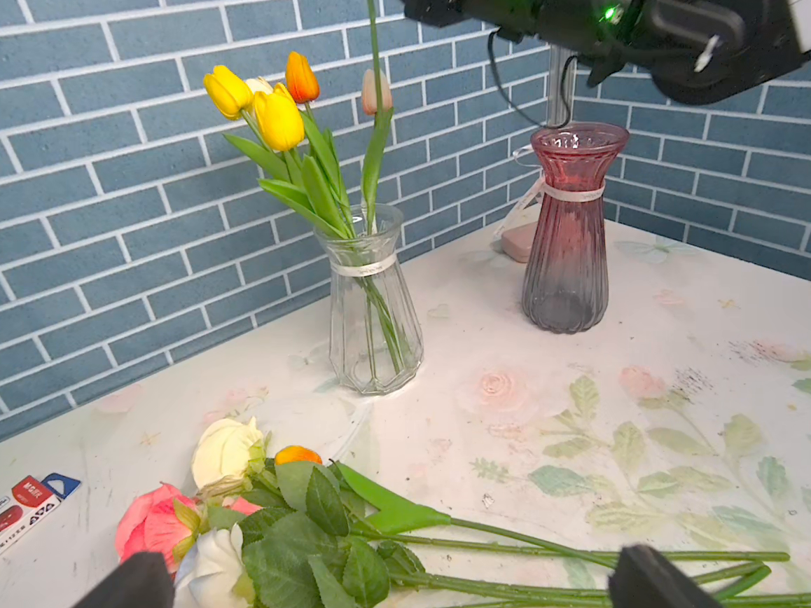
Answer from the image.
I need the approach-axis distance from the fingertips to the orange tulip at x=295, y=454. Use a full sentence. Along the tool axis, the orange tulip at x=295, y=454 sits beyond the tool tip by 0.239 metres.
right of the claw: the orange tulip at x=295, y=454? No
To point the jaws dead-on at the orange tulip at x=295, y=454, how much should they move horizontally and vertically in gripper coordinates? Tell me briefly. The gripper should go 0.081 metres left and 0.215 metres down.
